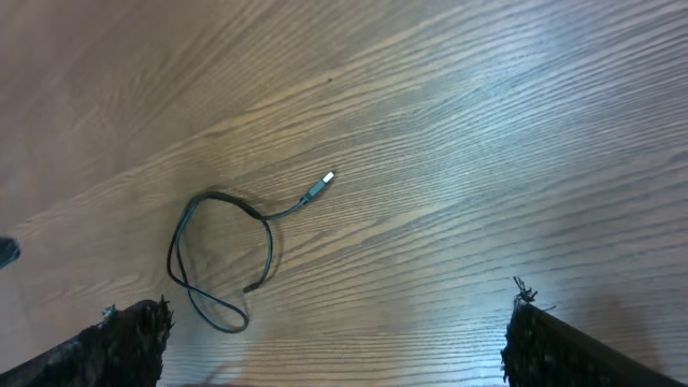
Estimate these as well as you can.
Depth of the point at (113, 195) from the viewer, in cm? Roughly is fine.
57 cm
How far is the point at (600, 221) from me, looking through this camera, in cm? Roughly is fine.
27 cm
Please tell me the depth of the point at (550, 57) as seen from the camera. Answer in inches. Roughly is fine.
11 in
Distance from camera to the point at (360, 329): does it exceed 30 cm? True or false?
true
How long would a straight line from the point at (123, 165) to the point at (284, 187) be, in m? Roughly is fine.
0.31 m
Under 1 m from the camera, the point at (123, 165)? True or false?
true
